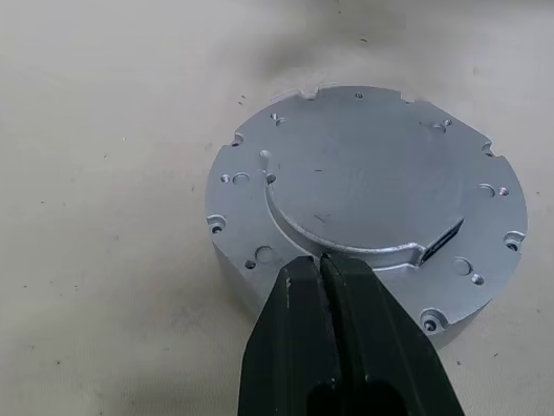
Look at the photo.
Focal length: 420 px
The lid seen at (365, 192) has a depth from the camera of 116 millimetres.
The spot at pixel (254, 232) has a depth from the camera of 116 millimetres.
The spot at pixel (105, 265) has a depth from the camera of 145 millimetres.
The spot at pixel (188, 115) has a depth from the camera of 191 millimetres.
